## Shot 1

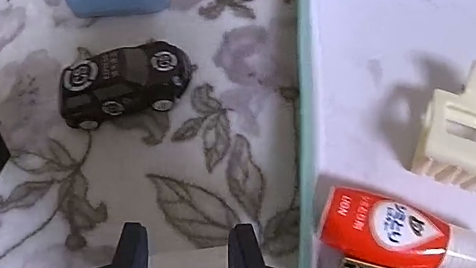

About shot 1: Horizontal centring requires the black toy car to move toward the right.
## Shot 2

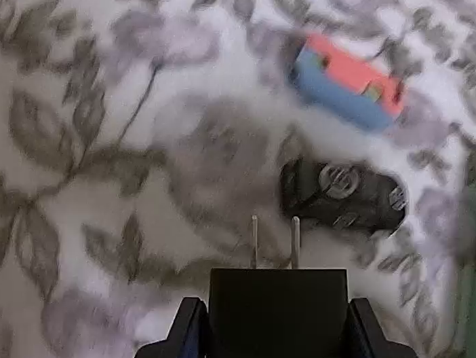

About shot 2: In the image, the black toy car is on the right.
